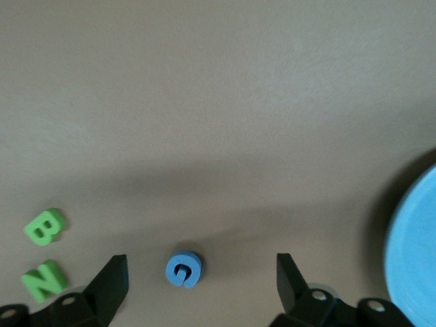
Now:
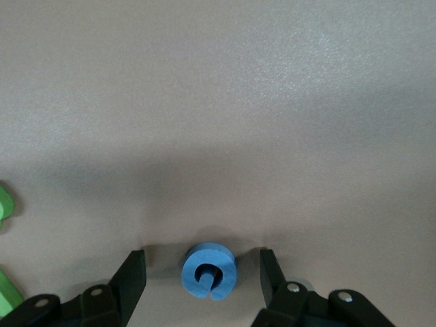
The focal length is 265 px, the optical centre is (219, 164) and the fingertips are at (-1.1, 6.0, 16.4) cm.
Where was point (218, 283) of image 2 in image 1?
[188, 277]
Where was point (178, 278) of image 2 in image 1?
[164, 273]
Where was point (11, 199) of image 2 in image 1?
[63, 219]
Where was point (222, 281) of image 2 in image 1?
[191, 275]
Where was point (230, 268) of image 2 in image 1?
[196, 268]
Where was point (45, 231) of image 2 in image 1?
[82, 240]
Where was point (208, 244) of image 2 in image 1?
[183, 251]
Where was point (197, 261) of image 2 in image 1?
[175, 262]
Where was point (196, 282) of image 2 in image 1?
[175, 275]
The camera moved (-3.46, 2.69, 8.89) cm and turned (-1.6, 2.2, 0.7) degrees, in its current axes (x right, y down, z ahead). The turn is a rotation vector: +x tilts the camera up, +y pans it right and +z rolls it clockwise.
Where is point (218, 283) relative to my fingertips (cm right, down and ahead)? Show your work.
Match in image 1: (188, 277)
Lens distortion: small
Without the rotation = (188, 277) rotated by (1.6, -2.2, -0.7) degrees = (179, 269)
Shift in x = 179 - 218 = -39 px
Pixels from centre = 179 - 219 = -40 px
Depth = (focal length × move right - pixels from centre × move ahead) / shift = (265 × (-3.46) - (-40) × 8.89) / (-39) = (-916.9 - (-355.6)) / (-39) = -561.3 / (-39) = 14.4 cm
Right of the camera = (x - centre x) × depth / focal length = (218 - 219) × 14.4 / 265 = -0.1 cm
Down from the camera = (y - centre y) × depth / focal length = (283 - 164) × 14.4 / 265 = 6.5 cm
Offset = (right, down, depth) - fingertips = (-0.1, 6.5, 14.4) - (-1.1, 6.0, 16.4) = (1.0, 0.5, -2.0) cm
Between the fingers? yes
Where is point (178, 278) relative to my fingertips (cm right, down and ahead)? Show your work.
Match in image 1: (164, 273)
Lens distortion: small
Without the rotation = (164, 273) rotated by (1.6, -2.2, -0.7) degrees = (155, 266)
Shift in x = 155 - 178 = -23 px
Pixels from centre = 155 - 219 = -64 px
Depth = (focal length × move right - pixels from centre × move ahead) / shift = (265 × (-3.46) - (-64) × 8.89) / (-23) = (-916.9 - (-568.96)) / (-23) = -347.94 / (-23) = 15.1 cm
Right of the camera = (x - centre x) × depth / focal length = (178 - 219) × 15.1 / 265 = -2.3 cm
Down from the camera = (y - centre y) × depth / focal length = (278 - 164) × 15.1 / 265 = 6.5 cm
Offset = (right, down, depth) - fingertips = (-2.3, 6.5, 15.1) - (-1.1, 6.0, 16.4) = (-1.2, 0.5, -1.3) cm
Between the fingers? yes
